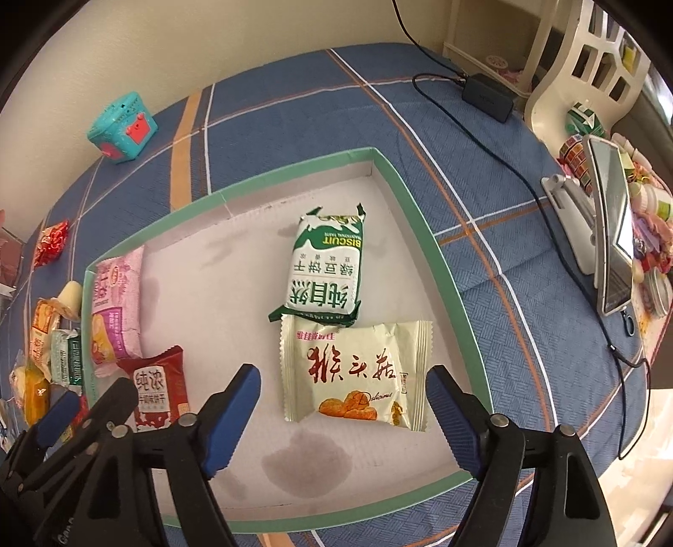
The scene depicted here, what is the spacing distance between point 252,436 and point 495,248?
221mm

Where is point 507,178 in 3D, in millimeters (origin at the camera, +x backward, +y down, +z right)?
(-199, -96, 163)

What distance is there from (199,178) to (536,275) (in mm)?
311

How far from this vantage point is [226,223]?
0.633 feet

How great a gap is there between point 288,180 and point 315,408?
0.511 ft

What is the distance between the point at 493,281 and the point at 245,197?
19.4 cm

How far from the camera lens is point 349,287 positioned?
142mm

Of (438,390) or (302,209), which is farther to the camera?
(302,209)

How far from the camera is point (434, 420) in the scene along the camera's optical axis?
0.435 ft

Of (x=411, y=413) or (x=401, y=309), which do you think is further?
(x=401, y=309)

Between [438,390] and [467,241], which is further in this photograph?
[467,241]

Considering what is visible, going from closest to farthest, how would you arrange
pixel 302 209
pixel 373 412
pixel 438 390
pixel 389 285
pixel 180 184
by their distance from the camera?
pixel 438 390 → pixel 373 412 → pixel 389 285 → pixel 302 209 → pixel 180 184

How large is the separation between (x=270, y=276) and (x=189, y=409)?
113 millimetres

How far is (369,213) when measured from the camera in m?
0.187

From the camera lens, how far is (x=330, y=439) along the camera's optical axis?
5.29 inches

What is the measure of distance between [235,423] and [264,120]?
0.901 ft

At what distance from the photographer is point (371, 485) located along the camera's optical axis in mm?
121

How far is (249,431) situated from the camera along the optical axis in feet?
0.451

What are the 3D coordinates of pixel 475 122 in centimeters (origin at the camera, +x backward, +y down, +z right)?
(-23.0, -17.8, 15.7)

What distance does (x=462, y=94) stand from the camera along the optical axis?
0.797 ft

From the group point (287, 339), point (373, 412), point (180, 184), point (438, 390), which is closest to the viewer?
point (438, 390)

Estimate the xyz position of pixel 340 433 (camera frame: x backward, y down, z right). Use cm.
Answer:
(-13.5, 9.6, 0.2)

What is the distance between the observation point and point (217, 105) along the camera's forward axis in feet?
0.871
